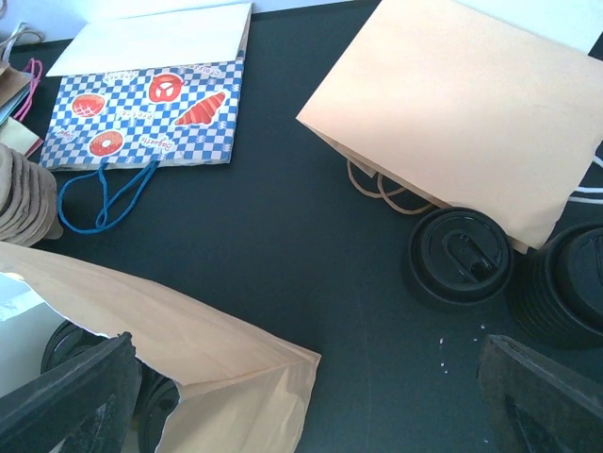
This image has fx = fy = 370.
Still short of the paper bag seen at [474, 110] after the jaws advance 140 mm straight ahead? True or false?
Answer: true
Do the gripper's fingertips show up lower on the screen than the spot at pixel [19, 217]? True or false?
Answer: true
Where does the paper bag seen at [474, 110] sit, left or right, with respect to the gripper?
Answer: right
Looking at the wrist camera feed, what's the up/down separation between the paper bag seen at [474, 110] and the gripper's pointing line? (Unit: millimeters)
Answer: 16 up
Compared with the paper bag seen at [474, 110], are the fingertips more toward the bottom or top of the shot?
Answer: bottom
